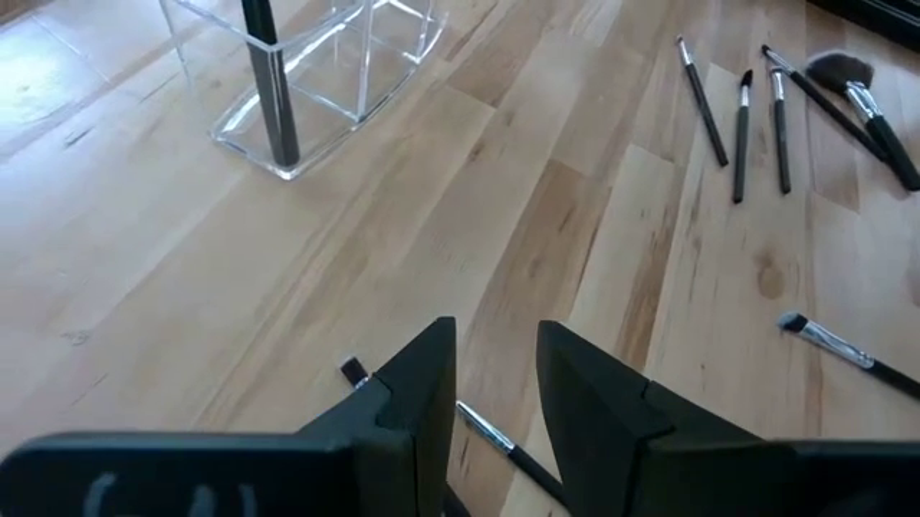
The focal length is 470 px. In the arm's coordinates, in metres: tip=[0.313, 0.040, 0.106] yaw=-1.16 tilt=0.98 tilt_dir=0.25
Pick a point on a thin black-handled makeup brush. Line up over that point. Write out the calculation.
Thin black-handled makeup brush: pixel (682, 43)
Spot straight below the gripper: (432, 449)
Offset right in the picture ≈ 0.197 m
Offset up in the picture ≈ 0.331 m
Picture right, in the arm's axes = (cos(yaw), sin(yaw)) = (cos(-1.16), sin(-1.16)) = (0.399, -0.917)
Picture up, in the arm's axes = (-sin(yaw), cos(yaw)) = (0.917, 0.399)
Move = offset right × picture right + offset up × picture up = 0.197 × (0.399, -0.917) + 0.331 × (0.917, 0.399) = (0.382, -0.049) m
Target = tip + move = (0.313, 0.040) + (0.382, -0.049) = (0.695, -0.009) m
Length of the move = √(0.382² + (-0.049)²) = 0.385 m
Lined up to begin with (within 0.02 m)? 0.385 ≥ 0.02, so no
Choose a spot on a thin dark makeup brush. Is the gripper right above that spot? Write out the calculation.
Thin dark makeup brush: pixel (778, 71)
Spot straight below the gripper: (432, 449)
Offset right in the picture ≈ 0.289 m
Offset up in the picture ≈ 0.322 m
Picture right, in the arm's axes = (cos(yaw), sin(yaw)) = (cos(-1.16), sin(-1.16)) = (0.399, -0.917)
Picture up, in the arm's axes = (-sin(yaw), cos(yaw)) = (0.917, 0.399)
Move = offset right × picture right + offset up × picture up = 0.289 × (0.399, -0.917) + 0.322 × (0.917, 0.399) = (0.411, -0.137) m
Target = tip + move = (0.313, 0.040) + (0.411, -0.137) = (0.724, -0.097) m
Length of the move = √(0.411² + (-0.137)²) = 0.433 m
Lined up (within 0.02 m)? 0.433 ≥ 0.02, so no
